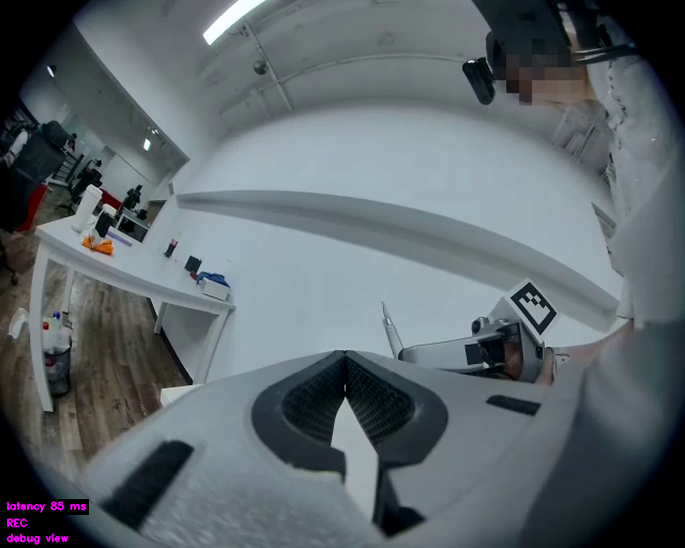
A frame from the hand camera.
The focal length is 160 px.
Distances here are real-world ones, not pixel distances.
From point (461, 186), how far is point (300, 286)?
37.5 inches.
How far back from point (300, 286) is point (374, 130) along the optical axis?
6.0 inches.
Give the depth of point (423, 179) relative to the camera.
27.1 inches.
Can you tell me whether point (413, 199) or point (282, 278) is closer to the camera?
Point (413, 199).
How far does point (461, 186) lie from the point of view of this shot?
24.8 inches.
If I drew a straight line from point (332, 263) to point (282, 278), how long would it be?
11.5 inches.
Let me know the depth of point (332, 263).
32.0 inches.
